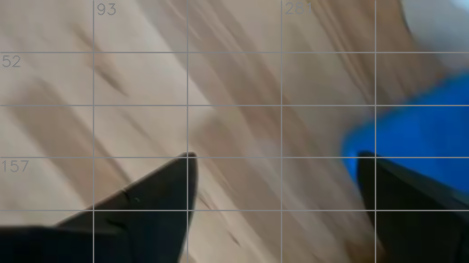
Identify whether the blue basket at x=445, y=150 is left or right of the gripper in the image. right
